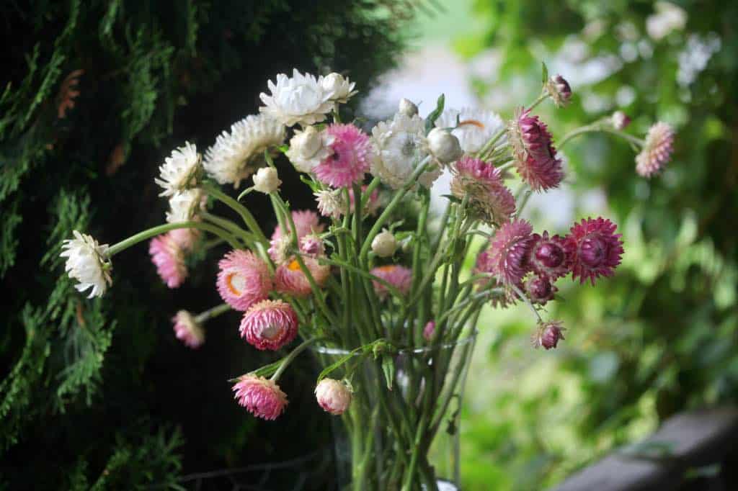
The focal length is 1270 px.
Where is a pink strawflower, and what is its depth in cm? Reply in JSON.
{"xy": [535, 152], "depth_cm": 71.8}
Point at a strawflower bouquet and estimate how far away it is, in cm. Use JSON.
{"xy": [371, 255], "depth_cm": 79.2}
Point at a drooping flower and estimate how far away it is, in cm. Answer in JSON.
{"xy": [242, 148], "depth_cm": 76.5}
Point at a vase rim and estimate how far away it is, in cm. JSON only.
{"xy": [401, 350], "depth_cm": 79.8}
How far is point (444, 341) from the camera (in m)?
0.827
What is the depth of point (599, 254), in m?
0.721
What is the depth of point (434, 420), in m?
0.840
